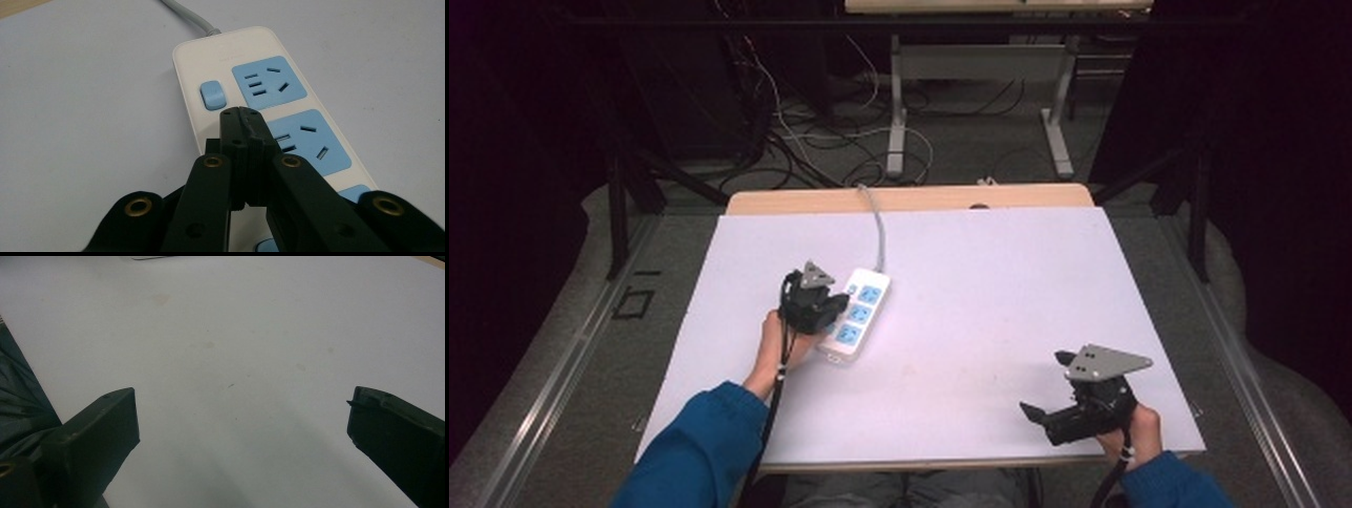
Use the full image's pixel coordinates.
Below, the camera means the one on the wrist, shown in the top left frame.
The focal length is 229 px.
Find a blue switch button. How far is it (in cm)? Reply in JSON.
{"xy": [212, 94], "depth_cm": 12.5}
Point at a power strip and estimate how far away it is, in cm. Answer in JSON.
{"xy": [247, 89], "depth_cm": 12.8}
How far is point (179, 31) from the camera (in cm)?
20.1
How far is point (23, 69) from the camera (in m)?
0.181
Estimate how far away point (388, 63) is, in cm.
17.7
